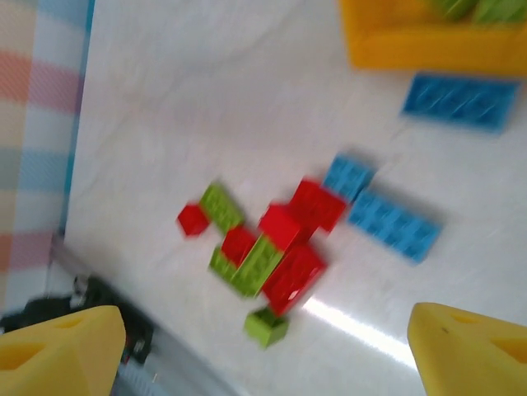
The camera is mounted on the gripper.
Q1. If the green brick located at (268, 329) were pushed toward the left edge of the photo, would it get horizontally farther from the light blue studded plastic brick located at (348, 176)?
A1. Yes.

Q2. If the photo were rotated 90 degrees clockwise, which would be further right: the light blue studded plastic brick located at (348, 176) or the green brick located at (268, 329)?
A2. The light blue studded plastic brick.

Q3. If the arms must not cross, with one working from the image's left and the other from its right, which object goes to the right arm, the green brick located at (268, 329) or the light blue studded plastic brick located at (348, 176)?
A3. The light blue studded plastic brick.

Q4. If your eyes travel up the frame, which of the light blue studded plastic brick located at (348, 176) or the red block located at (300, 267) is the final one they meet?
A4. The light blue studded plastic brick.

